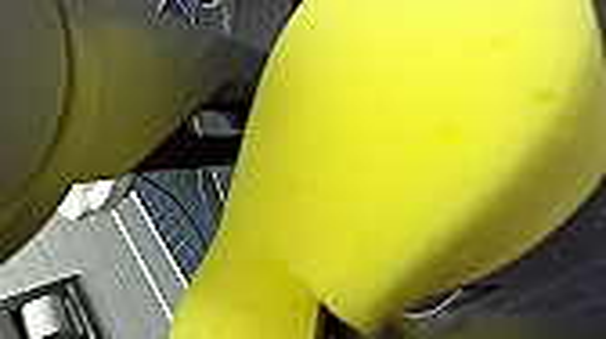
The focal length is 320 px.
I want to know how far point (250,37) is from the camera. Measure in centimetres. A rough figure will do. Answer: 53
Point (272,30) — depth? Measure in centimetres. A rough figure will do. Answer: 51
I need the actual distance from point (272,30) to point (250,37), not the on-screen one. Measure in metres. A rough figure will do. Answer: 0.04
